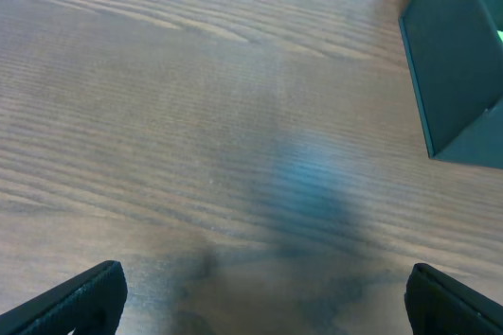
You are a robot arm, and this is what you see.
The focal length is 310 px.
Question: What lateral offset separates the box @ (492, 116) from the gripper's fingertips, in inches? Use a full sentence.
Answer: The left-right offset of the box @ (492, 116) with respect to the end effector is 5.8 in to the right.

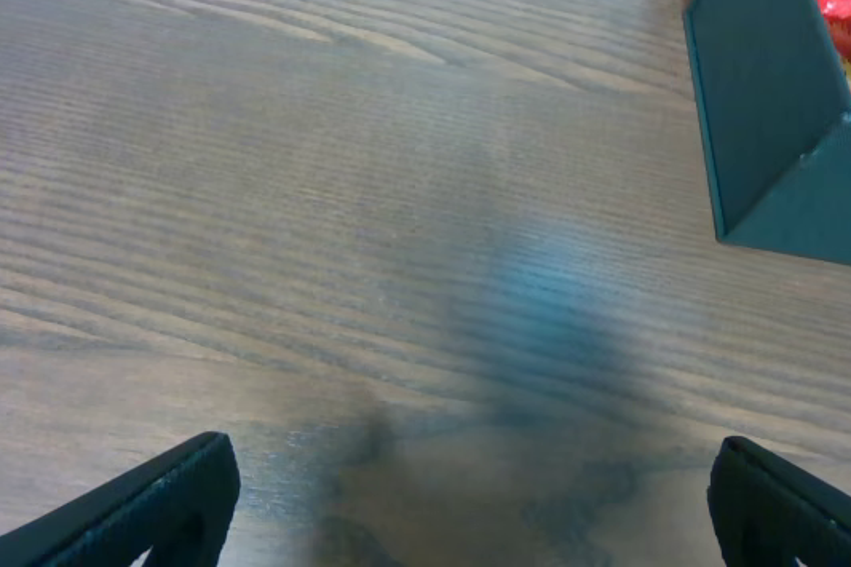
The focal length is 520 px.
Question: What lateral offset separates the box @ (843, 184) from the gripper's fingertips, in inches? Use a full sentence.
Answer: The left-right offset of the box @ (843, 184) with respect to the end effector is 5.6 in to the right.

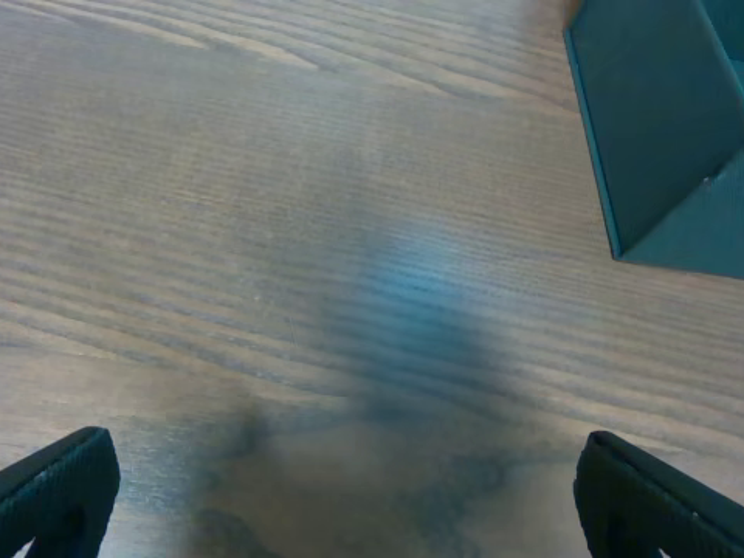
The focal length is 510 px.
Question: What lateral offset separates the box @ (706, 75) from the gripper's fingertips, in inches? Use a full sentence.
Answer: The left-right offset of the box @ (706, 75) with respect to the end effector is 5.6 in to the right.

